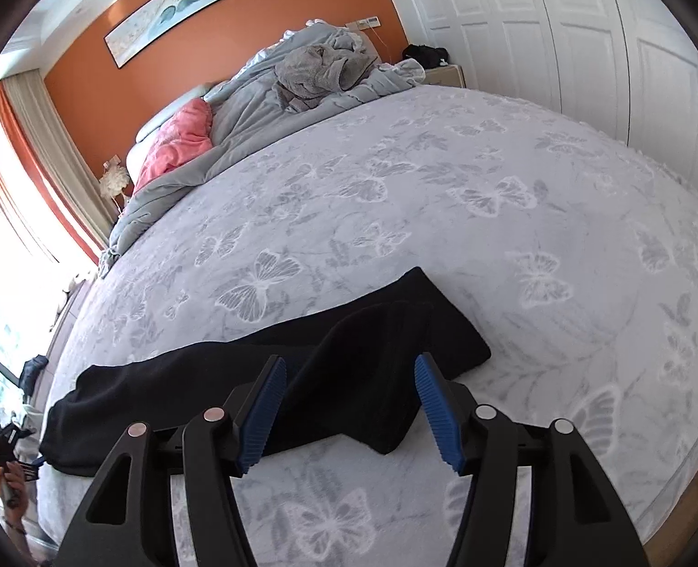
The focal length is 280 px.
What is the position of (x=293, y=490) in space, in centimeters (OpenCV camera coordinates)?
(-4.5, 16.6, 17.7)

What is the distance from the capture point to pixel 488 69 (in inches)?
46.79

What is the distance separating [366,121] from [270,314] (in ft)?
2.309

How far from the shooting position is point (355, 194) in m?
0.448

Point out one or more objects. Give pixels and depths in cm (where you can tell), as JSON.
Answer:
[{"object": "pink cover", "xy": [177, 143], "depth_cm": 101.9}, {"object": "pants", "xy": [259, 367]}, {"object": "crumpled grey duvet", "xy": [269, 107], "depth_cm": 112.8}, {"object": "orange wall", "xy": [105, 94]}]

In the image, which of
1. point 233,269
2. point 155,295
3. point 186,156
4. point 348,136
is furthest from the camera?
point 186,156

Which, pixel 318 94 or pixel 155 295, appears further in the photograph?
pixel 318 94

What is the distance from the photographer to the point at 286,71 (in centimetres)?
98.9

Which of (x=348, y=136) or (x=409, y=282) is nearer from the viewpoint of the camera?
(x=409, y=282)

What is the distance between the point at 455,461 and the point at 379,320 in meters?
0.171

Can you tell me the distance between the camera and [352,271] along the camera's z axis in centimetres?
32.4

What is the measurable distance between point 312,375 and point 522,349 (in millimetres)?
172

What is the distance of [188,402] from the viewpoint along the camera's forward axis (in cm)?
25.0

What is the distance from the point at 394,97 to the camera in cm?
90.0

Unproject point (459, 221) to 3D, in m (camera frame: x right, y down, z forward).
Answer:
(0.133, -0.075, 0.316)

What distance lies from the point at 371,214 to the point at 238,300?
0.724ft

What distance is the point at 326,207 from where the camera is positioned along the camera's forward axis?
451 millimetres

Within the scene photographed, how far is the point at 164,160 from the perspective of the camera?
3.322ft
